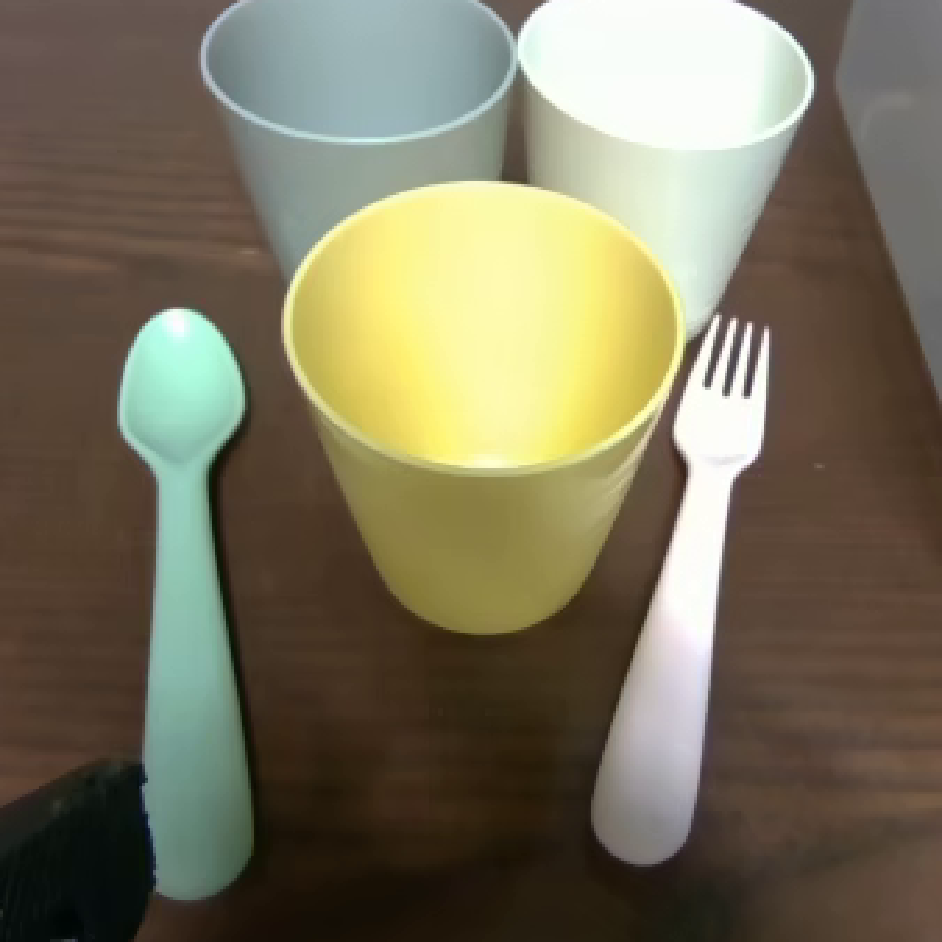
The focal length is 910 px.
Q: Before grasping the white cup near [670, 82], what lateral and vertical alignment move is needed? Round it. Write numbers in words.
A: Right three centimetres and up six centimetres.
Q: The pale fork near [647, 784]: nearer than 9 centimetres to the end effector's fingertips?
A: No.
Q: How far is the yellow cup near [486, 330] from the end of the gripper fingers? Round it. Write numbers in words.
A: Fourteen centimetres.
